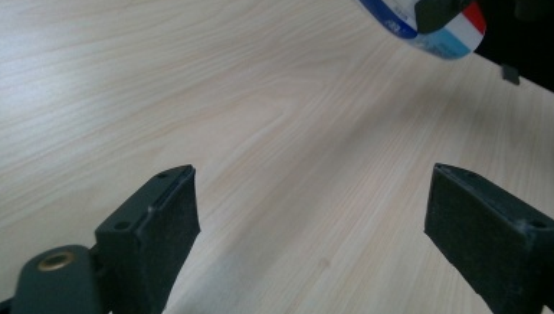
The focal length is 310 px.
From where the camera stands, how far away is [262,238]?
155mm

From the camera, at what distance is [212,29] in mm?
281

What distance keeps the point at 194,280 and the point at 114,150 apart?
3.33 inches

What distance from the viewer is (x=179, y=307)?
12.6cm

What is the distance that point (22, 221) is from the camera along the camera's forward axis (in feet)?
0.44

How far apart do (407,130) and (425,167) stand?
0.129ft

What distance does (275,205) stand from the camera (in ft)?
0.56

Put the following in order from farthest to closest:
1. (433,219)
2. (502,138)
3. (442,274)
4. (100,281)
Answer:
1. (502,138)
2. (442,274)
3. (433,219)
4. (100,281)

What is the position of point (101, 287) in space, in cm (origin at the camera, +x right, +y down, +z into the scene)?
(-3.5, 2.6, 6.1)

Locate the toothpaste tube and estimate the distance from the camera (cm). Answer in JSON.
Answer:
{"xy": [446, 43], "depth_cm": 21.3}

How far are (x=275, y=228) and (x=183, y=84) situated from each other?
12.5 cm

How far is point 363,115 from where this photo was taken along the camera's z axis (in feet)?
0.81

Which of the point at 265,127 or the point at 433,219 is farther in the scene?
the point at 265,127

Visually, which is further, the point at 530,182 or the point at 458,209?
the point at 530,182

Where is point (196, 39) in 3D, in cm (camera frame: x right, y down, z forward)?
(-6.8, -9.8, 26.4)

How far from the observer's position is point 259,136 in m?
0.20

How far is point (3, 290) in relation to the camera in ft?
0.38

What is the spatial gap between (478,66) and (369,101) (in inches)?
8.59
